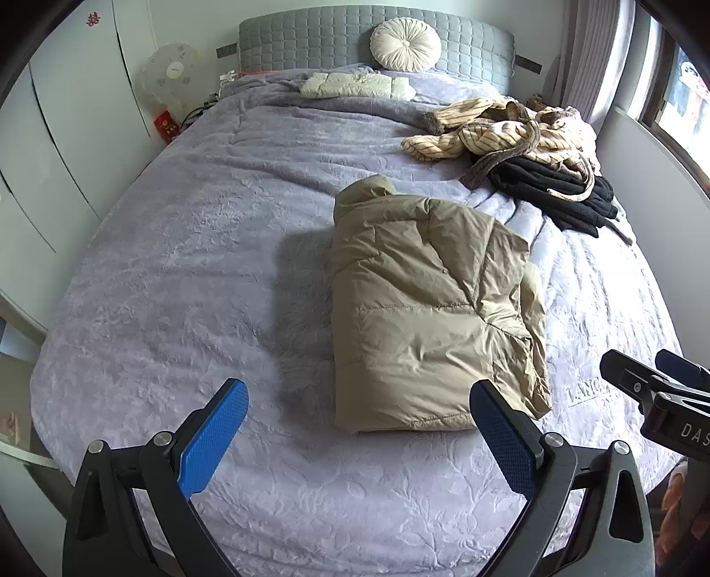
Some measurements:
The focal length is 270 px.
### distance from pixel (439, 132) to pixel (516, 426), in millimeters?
My estimate is 910 millimeters.

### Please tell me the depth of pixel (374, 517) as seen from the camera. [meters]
It's 0.270 meters away.

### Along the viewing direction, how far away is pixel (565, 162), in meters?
Roughly 0.550 meters.

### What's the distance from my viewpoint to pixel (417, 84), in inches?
40.1 inches or so.

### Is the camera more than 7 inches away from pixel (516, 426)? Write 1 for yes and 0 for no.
0

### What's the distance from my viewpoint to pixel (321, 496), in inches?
Roughly 11.4 inches.

